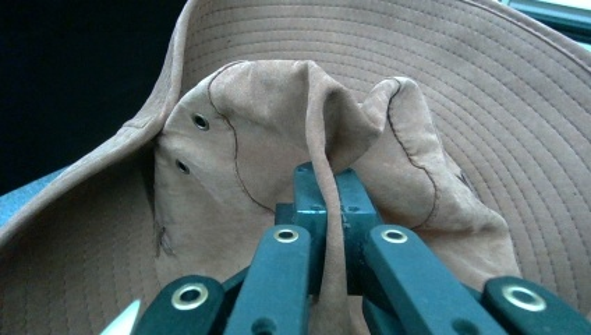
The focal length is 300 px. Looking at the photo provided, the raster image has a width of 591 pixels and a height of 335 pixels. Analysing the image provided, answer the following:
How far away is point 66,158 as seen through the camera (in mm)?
1251
